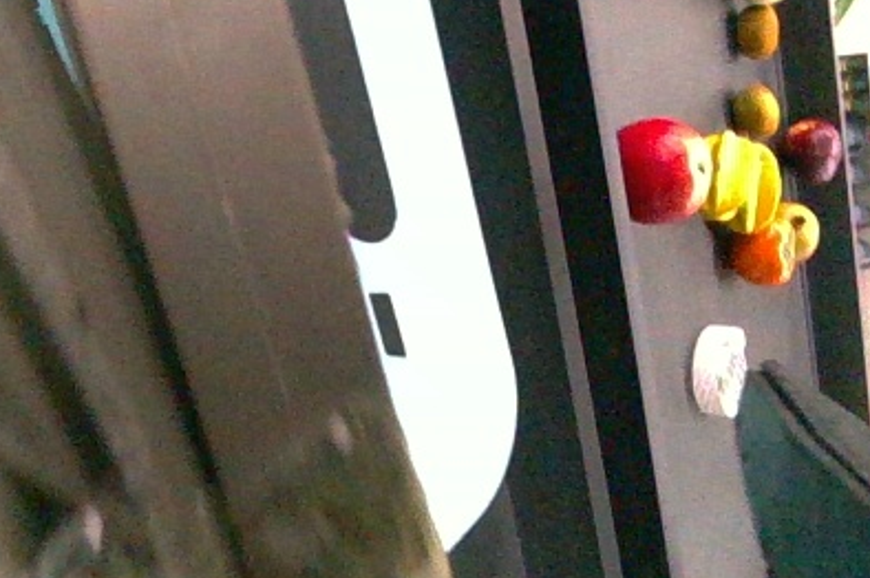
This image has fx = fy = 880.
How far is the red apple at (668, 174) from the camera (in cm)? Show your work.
True size ≈ 9.4 cm
Edge pixels: (659, 117), (675, 219)
Size in the image = √((675 − 659)² + (219 − 117)²) = 103 px
Distance from the camera = focal length × true size / size in the image = 880 × 9.4 / 103 = 80.3 cm
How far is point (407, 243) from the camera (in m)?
0.28
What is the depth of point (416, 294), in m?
0.29
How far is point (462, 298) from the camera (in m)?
0.29
